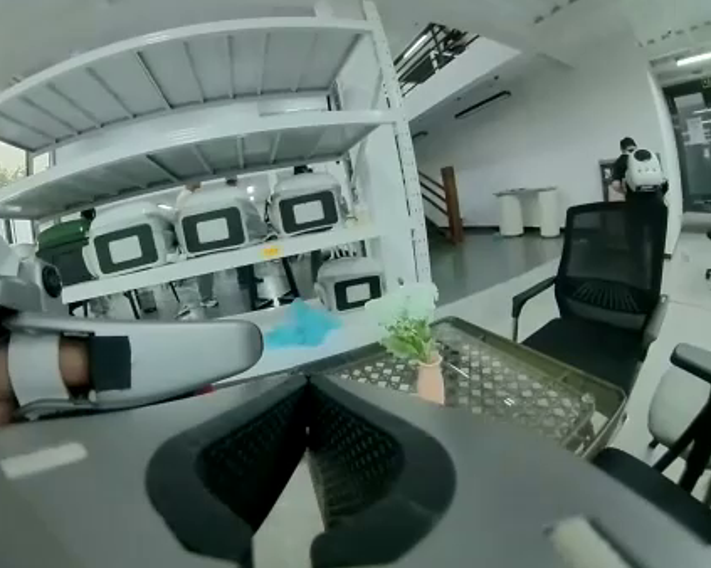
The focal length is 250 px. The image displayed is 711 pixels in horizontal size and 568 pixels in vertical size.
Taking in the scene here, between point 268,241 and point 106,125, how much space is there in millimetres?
1215

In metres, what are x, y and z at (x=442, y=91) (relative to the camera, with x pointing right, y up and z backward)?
(1.458, 2.897, -3.260)

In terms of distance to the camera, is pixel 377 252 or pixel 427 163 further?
pixel 427 163

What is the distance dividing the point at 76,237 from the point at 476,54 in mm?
4401

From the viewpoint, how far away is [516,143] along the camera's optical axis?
3.46 m

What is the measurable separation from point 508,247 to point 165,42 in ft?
13.58

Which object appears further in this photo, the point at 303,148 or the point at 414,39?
the point at 414,39

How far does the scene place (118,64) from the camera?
0.49 meters

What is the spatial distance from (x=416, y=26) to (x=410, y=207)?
14.345ft

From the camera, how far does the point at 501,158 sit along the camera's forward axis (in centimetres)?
379.1

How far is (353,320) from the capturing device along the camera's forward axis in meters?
1.14

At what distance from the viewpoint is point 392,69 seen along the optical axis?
0.83 m

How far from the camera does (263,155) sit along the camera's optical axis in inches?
42.46

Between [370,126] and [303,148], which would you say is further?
[303,148]

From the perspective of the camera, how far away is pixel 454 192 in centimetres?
392.1

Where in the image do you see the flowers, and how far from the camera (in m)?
(405, 321), 0.464 m

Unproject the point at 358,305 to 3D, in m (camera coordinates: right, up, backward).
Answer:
(0.017, -0.102, -1.240)

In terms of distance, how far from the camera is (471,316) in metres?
1.95
